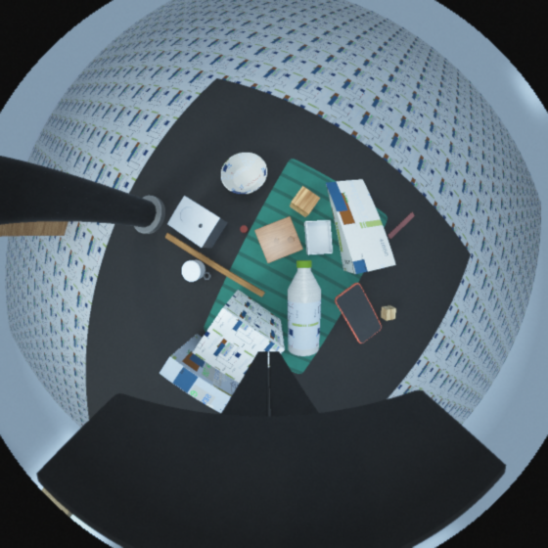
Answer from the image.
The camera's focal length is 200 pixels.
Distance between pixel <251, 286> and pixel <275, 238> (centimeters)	11
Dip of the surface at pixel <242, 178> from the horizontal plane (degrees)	0
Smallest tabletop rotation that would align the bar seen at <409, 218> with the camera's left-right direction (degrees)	39
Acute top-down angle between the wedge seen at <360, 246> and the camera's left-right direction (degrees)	78
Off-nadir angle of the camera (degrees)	7
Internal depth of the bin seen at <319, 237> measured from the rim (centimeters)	2
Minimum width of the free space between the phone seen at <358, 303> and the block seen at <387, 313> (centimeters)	1
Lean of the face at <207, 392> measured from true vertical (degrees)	70
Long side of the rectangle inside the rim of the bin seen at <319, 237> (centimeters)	6
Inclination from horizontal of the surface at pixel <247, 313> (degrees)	90
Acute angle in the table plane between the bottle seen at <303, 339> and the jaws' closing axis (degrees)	89
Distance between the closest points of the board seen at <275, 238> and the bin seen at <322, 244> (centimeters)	1
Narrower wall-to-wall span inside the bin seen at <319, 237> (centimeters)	5
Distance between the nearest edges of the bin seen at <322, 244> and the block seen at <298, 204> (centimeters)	1
